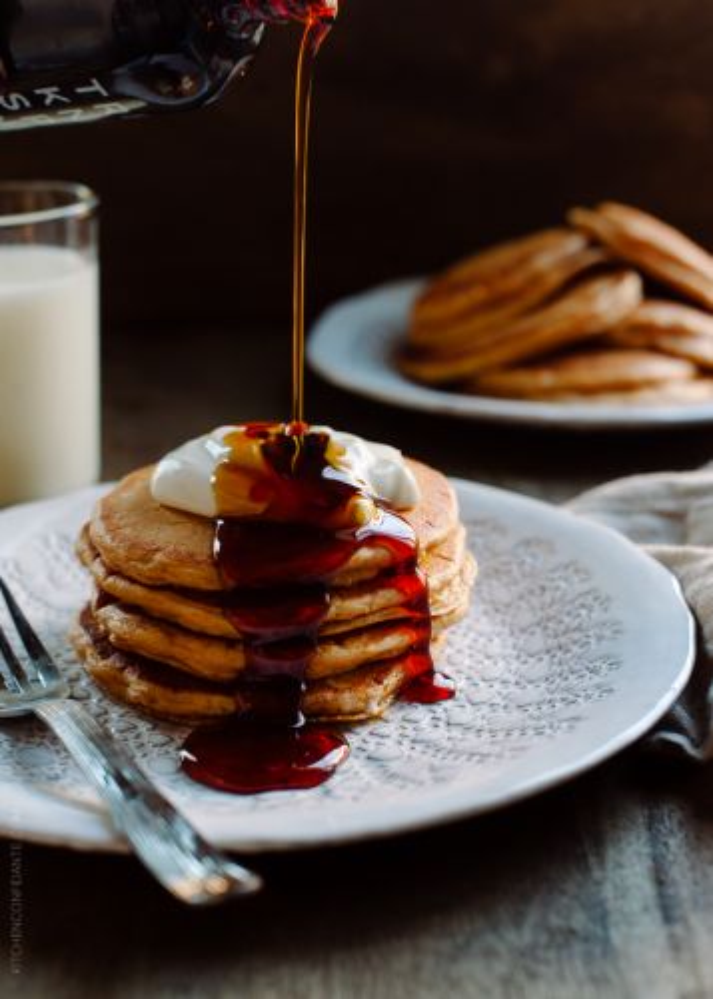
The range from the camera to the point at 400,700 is 0.689 m.
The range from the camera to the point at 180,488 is 0.683 m.
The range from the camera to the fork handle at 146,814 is 0.588 m.
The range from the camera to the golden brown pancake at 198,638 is 0.667 m.
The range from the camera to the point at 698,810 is 0.640 m.
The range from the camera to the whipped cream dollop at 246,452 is 0.681 m.
